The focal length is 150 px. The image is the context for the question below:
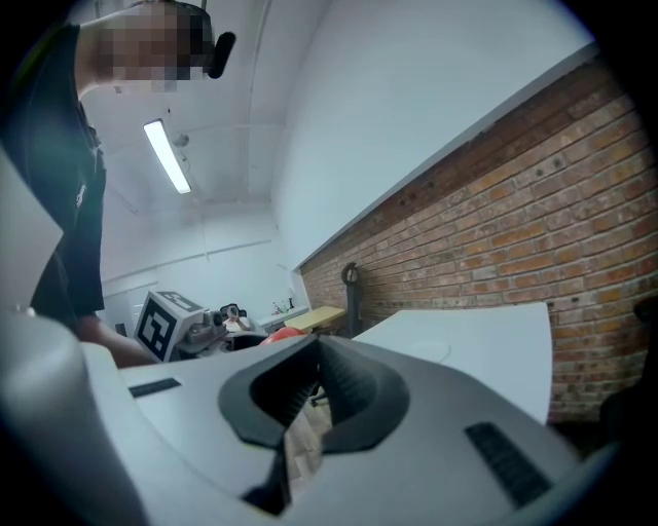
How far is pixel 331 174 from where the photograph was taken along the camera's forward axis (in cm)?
103.6

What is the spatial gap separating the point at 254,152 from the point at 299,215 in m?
1.253

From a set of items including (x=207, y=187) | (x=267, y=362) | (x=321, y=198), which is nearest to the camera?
(x=267, y=362)

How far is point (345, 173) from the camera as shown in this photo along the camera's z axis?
35.60 inches

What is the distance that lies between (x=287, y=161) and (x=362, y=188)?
137.6cm

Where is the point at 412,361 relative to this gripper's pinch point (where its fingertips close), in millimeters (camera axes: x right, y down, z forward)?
(51, -3, -40)

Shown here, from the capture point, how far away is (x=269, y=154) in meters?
1.959

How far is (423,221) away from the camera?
2.282 feet

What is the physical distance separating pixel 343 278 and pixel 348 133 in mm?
929

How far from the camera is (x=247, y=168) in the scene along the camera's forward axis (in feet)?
6.753

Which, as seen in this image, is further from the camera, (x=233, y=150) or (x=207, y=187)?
(x=207, y=187)

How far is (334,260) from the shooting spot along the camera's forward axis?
1.555m

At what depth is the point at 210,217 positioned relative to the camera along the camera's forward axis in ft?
7.699

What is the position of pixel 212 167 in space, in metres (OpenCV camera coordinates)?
(-1.670, -1.384, 1.757)

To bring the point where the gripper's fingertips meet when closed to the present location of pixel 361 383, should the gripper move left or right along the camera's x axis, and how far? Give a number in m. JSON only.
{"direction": "right", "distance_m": 0.025}

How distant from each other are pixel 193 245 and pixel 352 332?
2794mm

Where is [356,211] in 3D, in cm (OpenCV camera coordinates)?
(18.0, -31.8, 92.1)

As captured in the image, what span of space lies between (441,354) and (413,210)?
664 mm

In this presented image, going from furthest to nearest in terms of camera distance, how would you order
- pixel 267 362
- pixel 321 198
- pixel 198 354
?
pixel 321 198 → pixel 198 354 → pixel 267 362

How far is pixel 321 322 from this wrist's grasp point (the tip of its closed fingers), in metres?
1.413

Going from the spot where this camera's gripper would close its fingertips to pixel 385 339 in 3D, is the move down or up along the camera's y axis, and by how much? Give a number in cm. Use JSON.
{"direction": "down", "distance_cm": 30.5}

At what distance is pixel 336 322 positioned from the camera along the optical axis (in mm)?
1608

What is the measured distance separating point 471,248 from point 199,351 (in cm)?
86.3

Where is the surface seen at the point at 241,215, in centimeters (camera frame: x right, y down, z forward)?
(-156.6, -86.8, 256.8)

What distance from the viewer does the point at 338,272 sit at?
1543 mm

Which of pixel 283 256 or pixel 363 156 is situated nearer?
pixel 363 156

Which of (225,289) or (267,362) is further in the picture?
(225,289)
